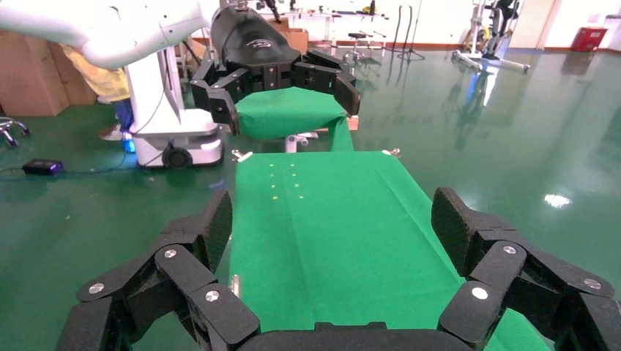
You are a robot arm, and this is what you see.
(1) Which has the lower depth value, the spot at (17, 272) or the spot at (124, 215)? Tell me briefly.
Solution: Should be the spot at (17, 272).
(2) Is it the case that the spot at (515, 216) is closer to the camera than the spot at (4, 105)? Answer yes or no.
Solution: yes
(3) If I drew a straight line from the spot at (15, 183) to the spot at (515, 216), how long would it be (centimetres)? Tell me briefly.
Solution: About 285 cm.
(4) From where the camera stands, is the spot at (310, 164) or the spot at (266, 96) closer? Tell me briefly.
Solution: the spot at (310, 164)
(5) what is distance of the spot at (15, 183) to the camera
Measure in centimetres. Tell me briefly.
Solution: About 182 cm.
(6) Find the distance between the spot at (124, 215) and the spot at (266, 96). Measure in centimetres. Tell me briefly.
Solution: About 94 cm.
